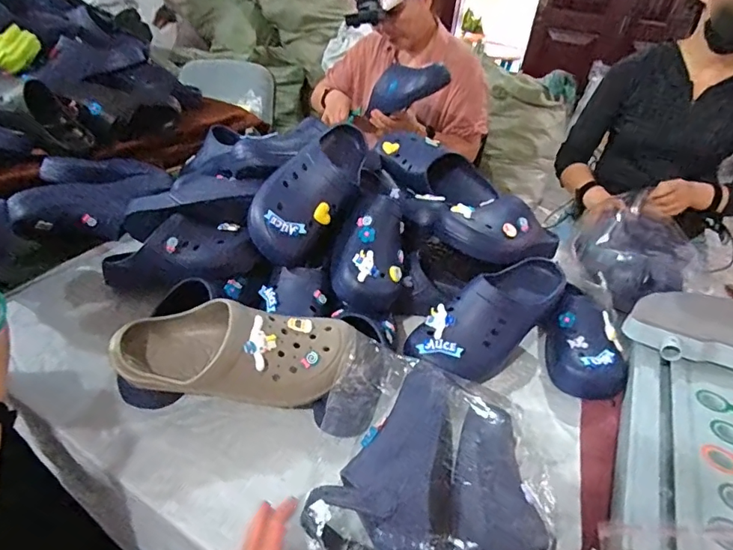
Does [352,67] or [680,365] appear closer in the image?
[680,365]

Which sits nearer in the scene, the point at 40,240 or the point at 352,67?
the point at 40,240

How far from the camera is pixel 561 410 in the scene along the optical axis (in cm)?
69.7

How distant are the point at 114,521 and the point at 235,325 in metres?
0.308

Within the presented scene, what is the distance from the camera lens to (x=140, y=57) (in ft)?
3.806

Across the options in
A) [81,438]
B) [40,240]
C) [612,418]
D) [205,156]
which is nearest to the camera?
[81,438]

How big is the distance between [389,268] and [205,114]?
0.870m

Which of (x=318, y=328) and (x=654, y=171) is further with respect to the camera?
(x=654, y=171)

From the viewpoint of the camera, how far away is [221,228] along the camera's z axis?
30.67 inches

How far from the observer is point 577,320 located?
767mm

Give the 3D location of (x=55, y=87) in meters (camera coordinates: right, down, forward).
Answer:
(-0.642, -0.387, 0.987)

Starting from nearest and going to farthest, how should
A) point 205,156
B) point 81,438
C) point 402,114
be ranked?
point 81,438 → point 205,156 → point 402,114

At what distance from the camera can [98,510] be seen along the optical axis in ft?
2.015

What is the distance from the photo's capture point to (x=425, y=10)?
1375mm

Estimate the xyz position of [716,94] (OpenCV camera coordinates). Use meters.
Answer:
(0.827, -0.427, 1.155)

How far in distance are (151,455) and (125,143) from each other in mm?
784

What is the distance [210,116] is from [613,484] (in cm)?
125.3

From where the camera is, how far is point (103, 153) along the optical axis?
3.436 feet

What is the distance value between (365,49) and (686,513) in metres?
1.377

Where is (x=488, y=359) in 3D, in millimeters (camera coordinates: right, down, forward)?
(177, 122, 705)

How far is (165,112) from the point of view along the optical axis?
46.35 inches

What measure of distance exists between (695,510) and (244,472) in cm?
48.9

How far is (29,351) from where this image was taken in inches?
26.25
